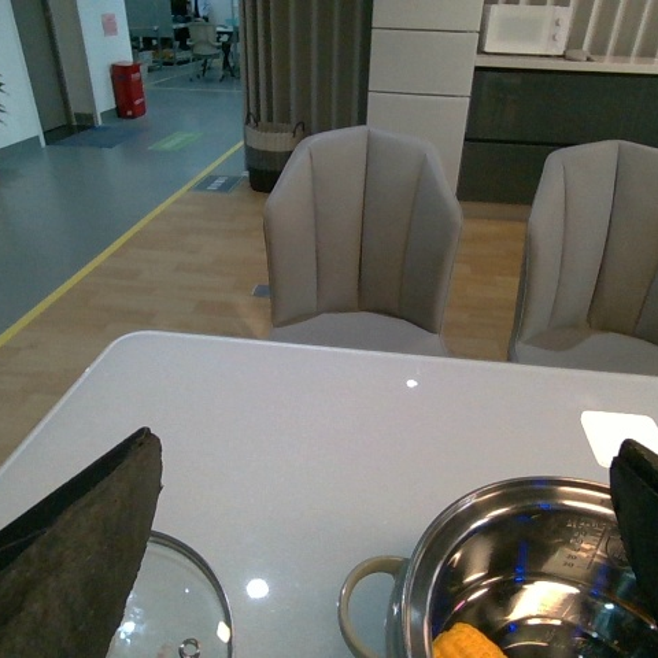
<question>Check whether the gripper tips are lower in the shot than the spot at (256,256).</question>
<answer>yes</answer>
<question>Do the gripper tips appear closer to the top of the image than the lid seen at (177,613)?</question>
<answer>yes</answer>
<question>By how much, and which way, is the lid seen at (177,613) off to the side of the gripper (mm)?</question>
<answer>138 millimetres left</answer>
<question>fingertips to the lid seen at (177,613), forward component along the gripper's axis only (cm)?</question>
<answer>about 19.9 centimetres</answer>
